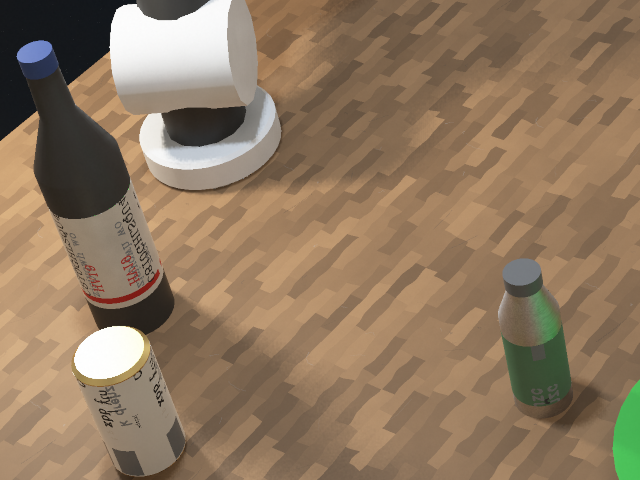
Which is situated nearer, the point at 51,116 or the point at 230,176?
the point at 51,116

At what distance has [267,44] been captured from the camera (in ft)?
6.183

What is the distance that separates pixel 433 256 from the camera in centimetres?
158.5

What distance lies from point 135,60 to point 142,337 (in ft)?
1.152

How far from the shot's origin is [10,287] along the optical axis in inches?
65.94

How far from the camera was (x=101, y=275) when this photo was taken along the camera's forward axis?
1534mm

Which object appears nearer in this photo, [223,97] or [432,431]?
[432,431]

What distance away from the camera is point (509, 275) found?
1340mm

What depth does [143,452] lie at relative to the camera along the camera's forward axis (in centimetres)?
143.4

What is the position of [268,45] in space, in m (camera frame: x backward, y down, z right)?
(-1.883, -0.211, -0.056)

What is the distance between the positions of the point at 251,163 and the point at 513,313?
1.460 feet

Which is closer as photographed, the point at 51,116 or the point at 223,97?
the point at 51,116

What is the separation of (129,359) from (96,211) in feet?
0.519

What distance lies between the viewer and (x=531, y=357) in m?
1.369

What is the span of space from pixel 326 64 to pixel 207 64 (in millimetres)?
230

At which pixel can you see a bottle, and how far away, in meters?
(94, 204), 1.481 meters

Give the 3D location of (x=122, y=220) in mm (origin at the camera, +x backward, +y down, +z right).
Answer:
(-1506, -17, -171)

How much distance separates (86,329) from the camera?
1.609 meters
